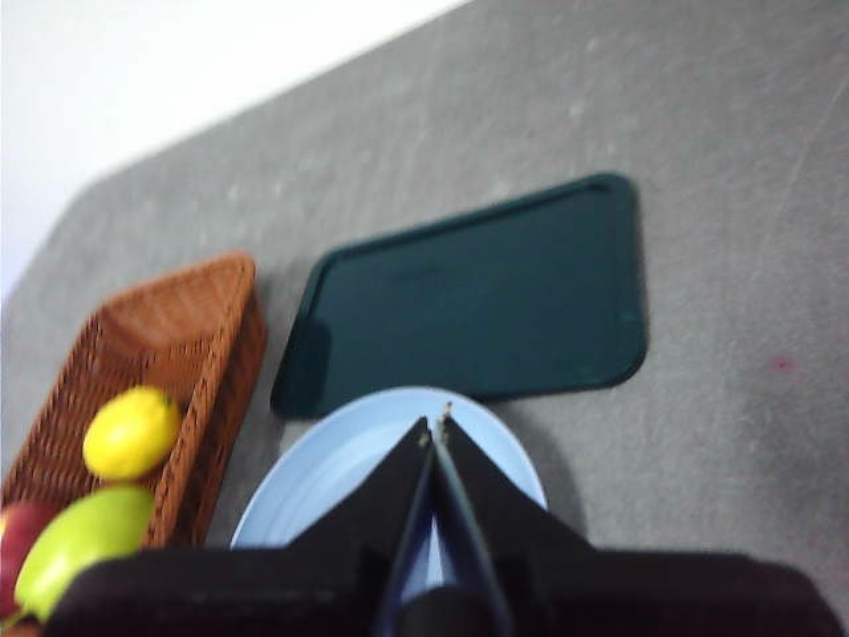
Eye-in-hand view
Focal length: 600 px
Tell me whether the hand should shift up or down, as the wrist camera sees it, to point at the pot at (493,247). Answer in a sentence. I don't see any pot in this image.
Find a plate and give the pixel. (346,465)
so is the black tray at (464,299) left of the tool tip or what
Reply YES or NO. NO
